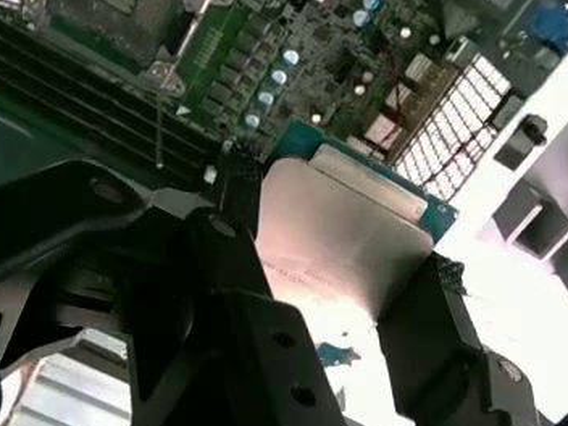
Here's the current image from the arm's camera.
**Question:** Give me the range from the camera to the cpu at (338, 241). Round it. Say it as you would aloud.
**Answer:** Six inches

**Question:** Depth of the surface at (123, 45) minus depth of the surface at (284, 184)? Round it. Say it as you would aloud.
**Answer:** Eight inches

**Question:** Which is nearest the camera out of the surface at (267, 386) and the surface at (215, 208)?
**Answer:** The surface at (267, 386)

**Question:** What's the range from the camera to the surface at (52, 378)? Round it. Say it as you would aloud.
**Answer:** Nineteen inches

**Question:** Find the distance between the surface at (457, 41) and the camera. Round it. Say it as you would aloud.
**Answer:** Thirteen inches

